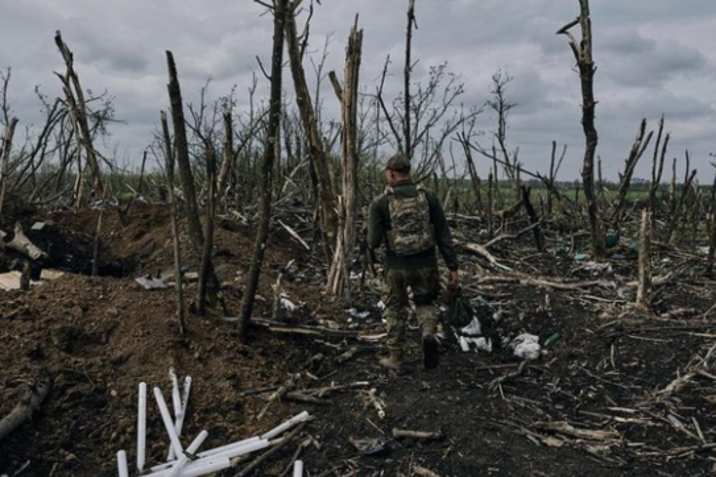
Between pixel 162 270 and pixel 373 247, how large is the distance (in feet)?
12.0

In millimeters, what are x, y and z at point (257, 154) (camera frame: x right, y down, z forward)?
(-2145, -1779, 13612)

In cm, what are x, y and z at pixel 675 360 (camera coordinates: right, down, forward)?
(253, 98, 541)

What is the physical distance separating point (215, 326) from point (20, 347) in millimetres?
1586

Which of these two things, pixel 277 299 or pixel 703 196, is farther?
pixel 703 196

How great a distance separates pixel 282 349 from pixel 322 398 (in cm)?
94

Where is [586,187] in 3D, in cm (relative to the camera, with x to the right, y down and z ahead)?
(308, -69, 908)

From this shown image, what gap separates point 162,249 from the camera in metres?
9.17

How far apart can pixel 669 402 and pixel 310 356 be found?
2.79m

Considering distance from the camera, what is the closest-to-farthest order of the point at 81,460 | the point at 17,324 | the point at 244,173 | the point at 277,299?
1. the point at 81,460
2. the point at 17,324
3. the point at 277,299
4. the point at 244,173

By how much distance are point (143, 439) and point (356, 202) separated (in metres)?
3.48

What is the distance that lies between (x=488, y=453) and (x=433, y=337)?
1.53 metres

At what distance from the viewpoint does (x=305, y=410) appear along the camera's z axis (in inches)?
187

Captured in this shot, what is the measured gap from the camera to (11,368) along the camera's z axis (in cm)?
458

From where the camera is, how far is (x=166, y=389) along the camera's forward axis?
473 centimetres

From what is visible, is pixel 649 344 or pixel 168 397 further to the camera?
pixel 649 344

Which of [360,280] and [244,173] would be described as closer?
[360,280]

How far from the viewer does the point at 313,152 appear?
23.5 feet

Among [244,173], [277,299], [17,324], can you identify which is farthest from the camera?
[244,173]

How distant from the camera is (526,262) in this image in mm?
9403

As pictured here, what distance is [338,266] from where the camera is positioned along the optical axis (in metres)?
7.20

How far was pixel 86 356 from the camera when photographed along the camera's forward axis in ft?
16.4

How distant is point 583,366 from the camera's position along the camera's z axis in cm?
557
